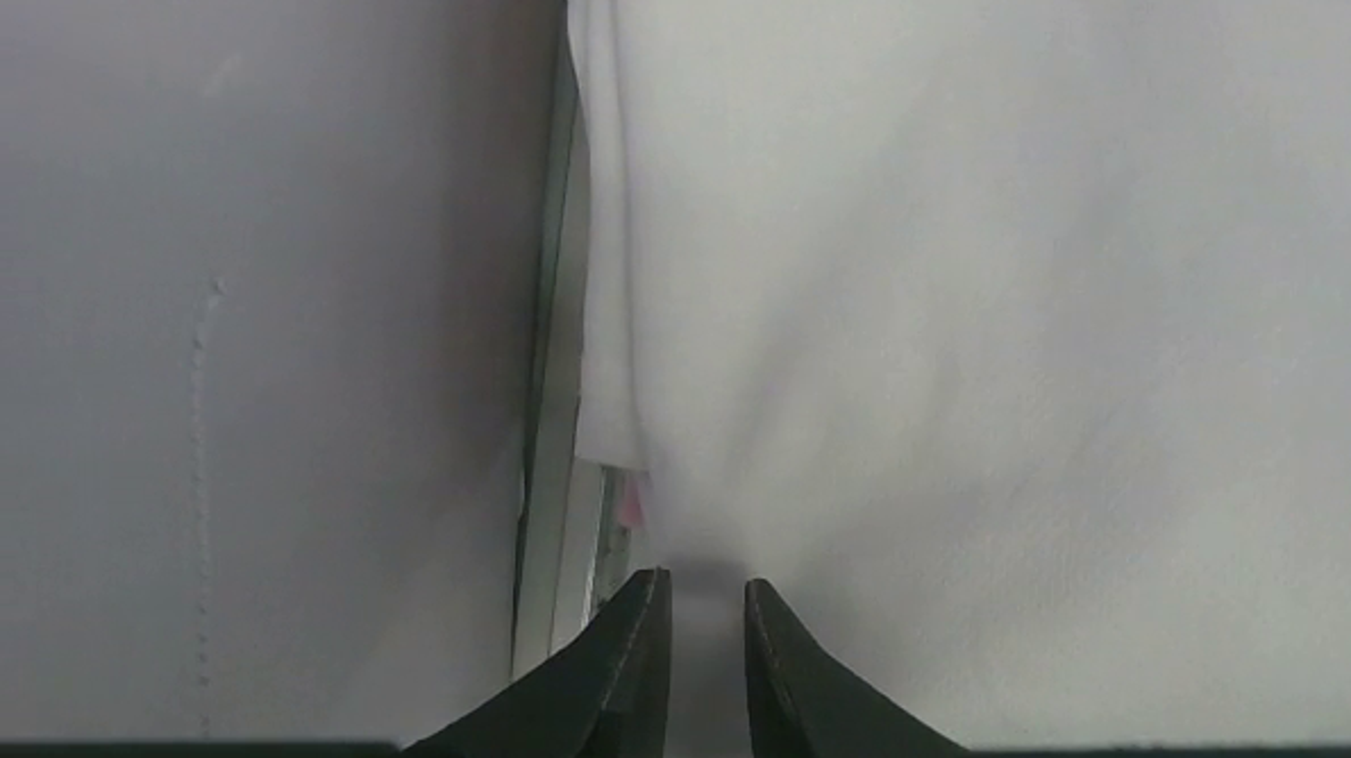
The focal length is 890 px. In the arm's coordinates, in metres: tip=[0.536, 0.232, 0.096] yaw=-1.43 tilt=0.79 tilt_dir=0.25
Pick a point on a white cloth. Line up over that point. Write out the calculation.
White cloth: pixel (1022, 312)
Going straight down, the gripper lands at: (701, 591)
Error right in the image ≈ 0.054 m
Error up in the image ≈ 0.047 m
Image right, in the arm's axes = (cos(yaw), sin(yaw)) = (cos(-1.43), sin(-1.43)) = (0.140, -0.990)
Image up, in the arm's axes = (-sin(yaw), cos(yaw)) = (0.990, 0.140)
Move = error right * image right + error up * image up = 0.054 * (0.140, -0.990) + 0.047 * (0.990, 0.140) = (0.054, -0.047) m
Target = tip + move = (0.536, 0.232) + (0.054, -0.047) = (0.590, 0.185) m
Distance to move = sqrt(0.054^2 + (-0.047)^2) = 0.072 m
Lined up before the move (within 0.02 m)? 0.072 >= 0.02, so no
